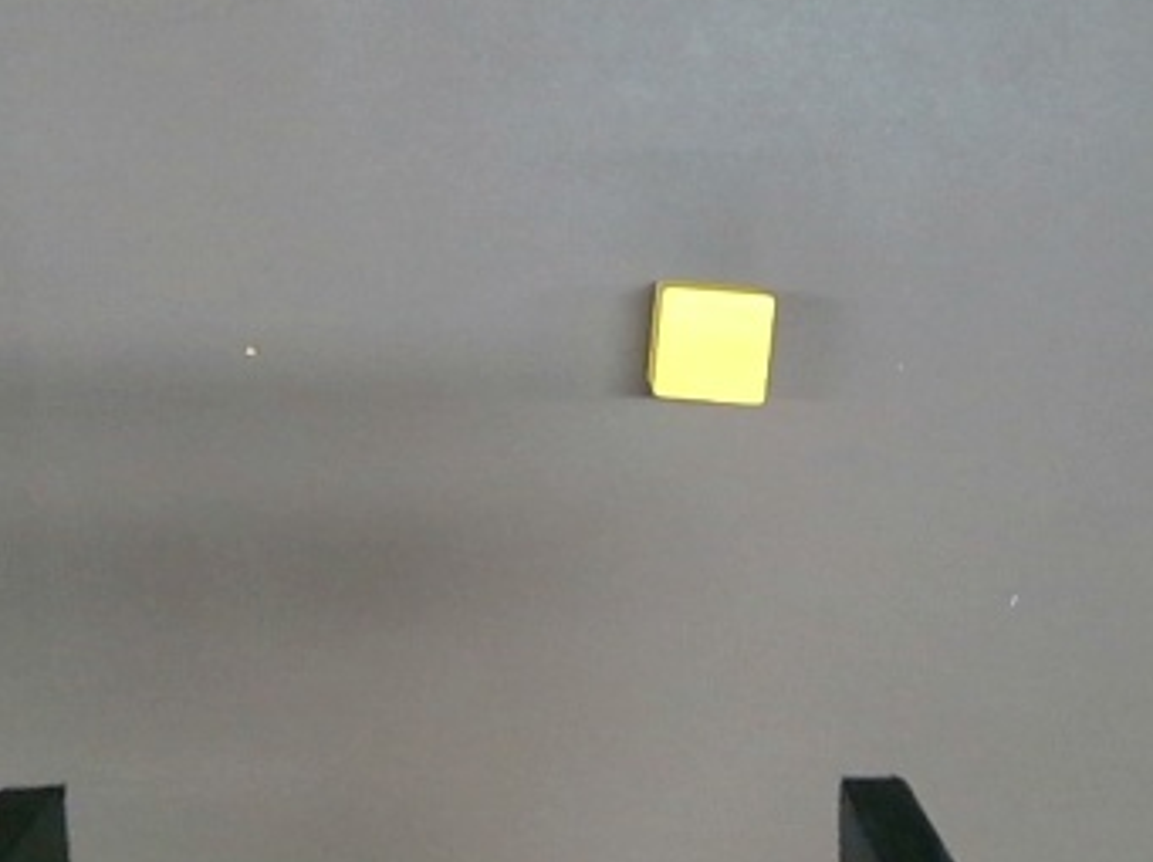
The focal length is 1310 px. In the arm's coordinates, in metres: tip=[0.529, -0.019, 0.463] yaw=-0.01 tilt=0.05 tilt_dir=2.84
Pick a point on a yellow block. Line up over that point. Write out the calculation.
Yellow block: pixel (711, 349)
Going straight down, the gripper lands at: (560, 355)
Error right in the image ≈ 0.069 m
Error up in the image ≈ 0.008 m
Image right, in the arm's axes = (cos(yaw), sin(yaw)) = (cos(-0.01), sin(-0.01)) = (1.000, -0.010)
Image up, in the arm's axes = (-sin(yaw), cos(yaw)) = (0.010, 1.000)
Move = error right × image right + error up × image up = 0.069 × (1.000, -0.010) + 0.008 × (0.010, 1.000) = (0.069, 0.007) m
New position = tip + move = (0.529, -0.019) + (0.069, 0.007) = (0.598, -0.012) m
Length of the move = √(0.069² + 0.007²) = 0.069 m
Lined up before moving (within 0.02 m)? 0.069 ≥ 0.02, so no
